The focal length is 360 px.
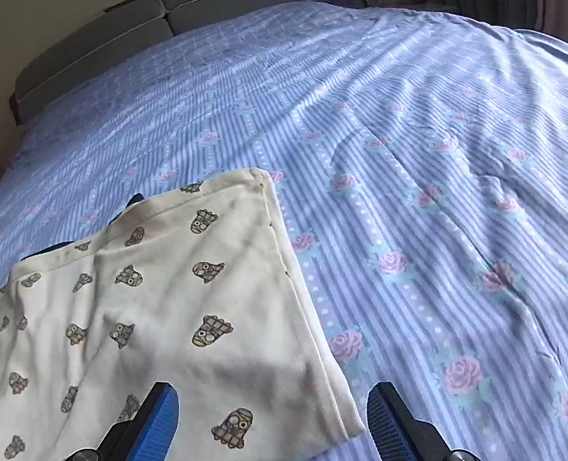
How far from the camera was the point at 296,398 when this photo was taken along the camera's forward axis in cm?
15.3

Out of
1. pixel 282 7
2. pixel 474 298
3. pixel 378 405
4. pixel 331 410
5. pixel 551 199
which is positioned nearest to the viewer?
pixel 378 405

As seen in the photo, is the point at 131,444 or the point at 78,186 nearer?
the point at 131,444

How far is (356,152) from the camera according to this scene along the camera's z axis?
31.5 centimetres

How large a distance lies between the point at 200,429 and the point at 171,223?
0.171 metres

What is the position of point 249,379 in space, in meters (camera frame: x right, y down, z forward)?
(-0.017, 0.072, 0.165)

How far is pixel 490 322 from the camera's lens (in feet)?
0.554

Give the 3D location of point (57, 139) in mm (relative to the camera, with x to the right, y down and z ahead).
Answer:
(-739, -336, 1003)

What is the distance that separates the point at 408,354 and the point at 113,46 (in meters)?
1.843

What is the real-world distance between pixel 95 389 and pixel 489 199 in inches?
12.03

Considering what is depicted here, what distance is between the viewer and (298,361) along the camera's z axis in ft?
0.542

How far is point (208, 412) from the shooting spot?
0.533ft

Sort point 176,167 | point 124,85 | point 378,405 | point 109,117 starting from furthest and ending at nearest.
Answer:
point 124,85, point 109,117, point 176,167, point 378,405

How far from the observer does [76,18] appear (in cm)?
152.0

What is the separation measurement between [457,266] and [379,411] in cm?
13.7

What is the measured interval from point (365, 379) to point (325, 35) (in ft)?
3.031

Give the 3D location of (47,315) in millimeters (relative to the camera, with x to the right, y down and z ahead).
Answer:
(-200, 64, 249)

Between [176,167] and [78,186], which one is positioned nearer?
[176,167]

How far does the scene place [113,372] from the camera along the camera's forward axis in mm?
196

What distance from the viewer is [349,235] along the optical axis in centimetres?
24.3

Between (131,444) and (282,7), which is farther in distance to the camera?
(282,7)

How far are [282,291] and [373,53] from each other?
1.736 ft

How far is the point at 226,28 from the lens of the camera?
121.3 cm
